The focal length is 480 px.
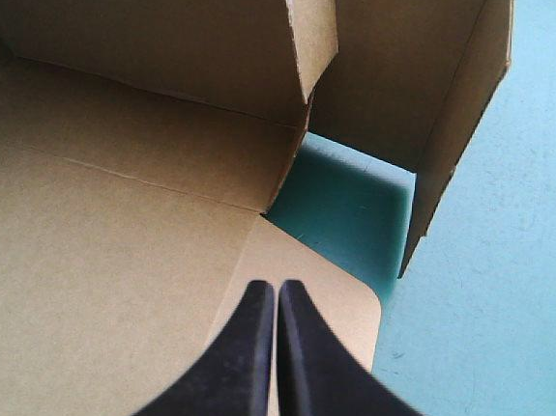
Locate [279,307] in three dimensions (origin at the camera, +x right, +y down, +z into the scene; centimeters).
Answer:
(0.0, 2.1, 10.4)

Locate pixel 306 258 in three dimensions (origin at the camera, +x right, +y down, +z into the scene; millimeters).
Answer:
(19, 35, 333)

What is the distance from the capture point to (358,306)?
0.32 metres

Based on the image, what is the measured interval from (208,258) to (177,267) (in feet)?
0.07

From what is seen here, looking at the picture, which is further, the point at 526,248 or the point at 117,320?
the point at 526,248

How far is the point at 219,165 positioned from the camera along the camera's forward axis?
0.36 metres

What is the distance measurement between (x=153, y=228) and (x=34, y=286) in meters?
0.08

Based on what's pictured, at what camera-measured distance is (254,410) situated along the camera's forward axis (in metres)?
0.07

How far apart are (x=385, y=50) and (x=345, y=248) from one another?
13.7 centimetres

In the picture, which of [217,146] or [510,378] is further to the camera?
[217,146]

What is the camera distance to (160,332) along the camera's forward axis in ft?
0.94

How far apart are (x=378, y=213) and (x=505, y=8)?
0.568ft

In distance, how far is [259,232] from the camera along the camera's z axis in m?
0.34

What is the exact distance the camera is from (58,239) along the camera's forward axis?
314 millimetres

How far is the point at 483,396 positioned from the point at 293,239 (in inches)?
5.89

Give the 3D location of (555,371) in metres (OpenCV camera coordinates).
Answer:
(0.169, 0.099, 0.301)

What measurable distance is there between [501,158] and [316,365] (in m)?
0.38

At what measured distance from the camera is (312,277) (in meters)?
0.33

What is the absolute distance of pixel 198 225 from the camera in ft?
1.08

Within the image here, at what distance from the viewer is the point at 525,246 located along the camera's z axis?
355mm

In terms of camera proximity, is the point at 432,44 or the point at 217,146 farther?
the point at 217,146
